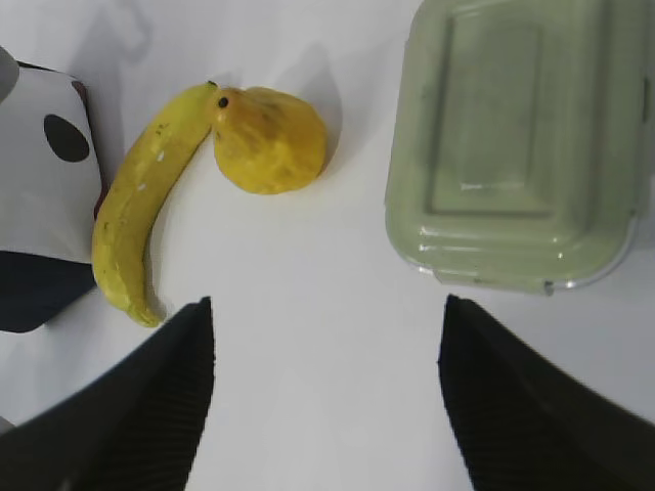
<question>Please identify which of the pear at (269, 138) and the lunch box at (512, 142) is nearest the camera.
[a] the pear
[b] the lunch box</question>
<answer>b</answer>
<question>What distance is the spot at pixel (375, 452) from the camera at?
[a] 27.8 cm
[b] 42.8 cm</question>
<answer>a</answer>
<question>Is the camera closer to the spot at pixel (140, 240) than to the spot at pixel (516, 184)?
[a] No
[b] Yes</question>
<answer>a</answer>
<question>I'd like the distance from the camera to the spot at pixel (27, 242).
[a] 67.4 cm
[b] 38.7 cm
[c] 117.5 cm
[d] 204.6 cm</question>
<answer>b</answer>
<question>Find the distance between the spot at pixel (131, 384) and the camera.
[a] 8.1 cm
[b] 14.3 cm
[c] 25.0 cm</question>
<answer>a</answer>
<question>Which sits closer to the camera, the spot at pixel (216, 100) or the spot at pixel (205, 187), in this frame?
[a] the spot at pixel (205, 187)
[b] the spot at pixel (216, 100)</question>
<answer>b</answer>
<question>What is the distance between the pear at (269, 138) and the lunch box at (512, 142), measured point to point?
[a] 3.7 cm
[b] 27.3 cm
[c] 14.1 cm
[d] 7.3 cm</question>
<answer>c</answer>
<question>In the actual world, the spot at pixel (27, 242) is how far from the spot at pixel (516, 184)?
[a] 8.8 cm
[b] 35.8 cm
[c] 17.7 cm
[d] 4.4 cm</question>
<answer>b</answer>
